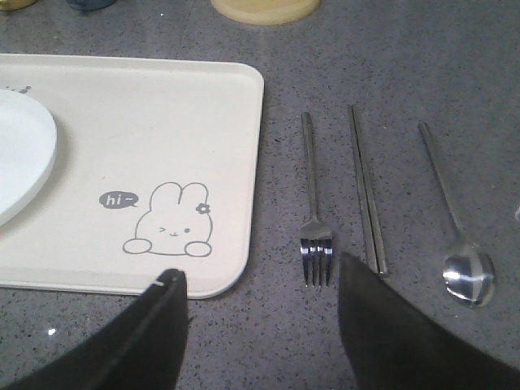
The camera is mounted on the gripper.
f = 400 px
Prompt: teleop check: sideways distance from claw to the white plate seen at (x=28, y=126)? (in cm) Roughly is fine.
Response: left by 22

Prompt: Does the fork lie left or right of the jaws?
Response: right

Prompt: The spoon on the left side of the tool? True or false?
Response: False.

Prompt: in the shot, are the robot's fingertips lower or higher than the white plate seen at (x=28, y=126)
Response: Lower.

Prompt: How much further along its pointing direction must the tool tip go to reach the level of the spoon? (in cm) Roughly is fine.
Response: 15

